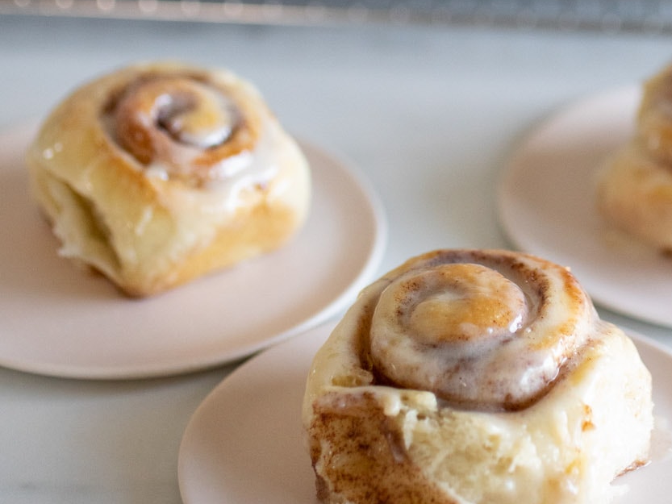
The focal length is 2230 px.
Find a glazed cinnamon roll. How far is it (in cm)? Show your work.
Pixel: (476, 406)
Endpoints: (303, 416), (649, 397)
Size in pixels = √((649 - 303)² + (416 - 397)²) = 347 px
Physical size ≈ 9.4 cm
Depth = focal length · physical size / size in pixels = 2230 · 9.4 / 347 = 60.4 cm
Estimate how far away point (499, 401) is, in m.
0.599
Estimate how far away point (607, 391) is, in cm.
60.9
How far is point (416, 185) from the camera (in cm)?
77.9
